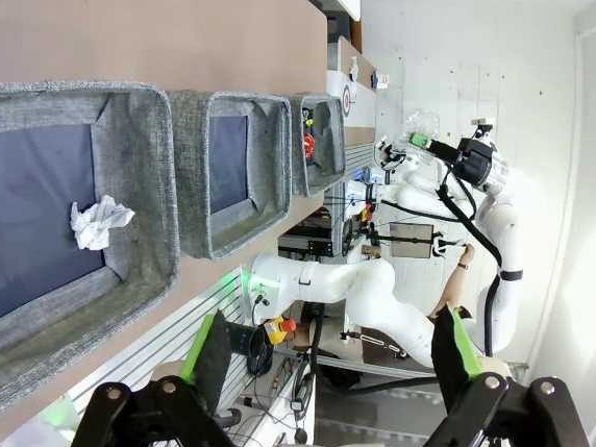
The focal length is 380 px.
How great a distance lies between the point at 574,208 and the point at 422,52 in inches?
79.93

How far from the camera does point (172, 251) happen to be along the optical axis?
39.5cm

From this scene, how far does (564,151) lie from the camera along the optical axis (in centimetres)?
282.4

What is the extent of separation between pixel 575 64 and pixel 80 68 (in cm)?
376.9

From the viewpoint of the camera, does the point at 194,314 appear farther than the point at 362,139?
No

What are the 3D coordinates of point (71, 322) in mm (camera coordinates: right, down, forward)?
(-229, 100, 326)

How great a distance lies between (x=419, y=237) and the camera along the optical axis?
300.6 centimetres

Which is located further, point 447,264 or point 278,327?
point 447,264

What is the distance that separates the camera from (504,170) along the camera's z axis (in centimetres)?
73.6

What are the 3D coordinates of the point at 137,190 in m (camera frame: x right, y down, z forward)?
(-0.179, -0.037, 0.393)

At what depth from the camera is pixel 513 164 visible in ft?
10.066

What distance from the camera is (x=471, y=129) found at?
124.52 inches

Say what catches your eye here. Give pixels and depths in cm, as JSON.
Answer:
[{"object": "paper ball", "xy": [99, 222], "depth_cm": 35.7}]

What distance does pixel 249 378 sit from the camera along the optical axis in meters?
1.119

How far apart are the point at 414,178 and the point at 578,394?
2236 millimetres

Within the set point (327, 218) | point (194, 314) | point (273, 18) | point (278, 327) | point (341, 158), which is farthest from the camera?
point (327, 218)

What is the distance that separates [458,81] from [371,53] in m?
0.879

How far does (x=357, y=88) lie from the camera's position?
2284mm
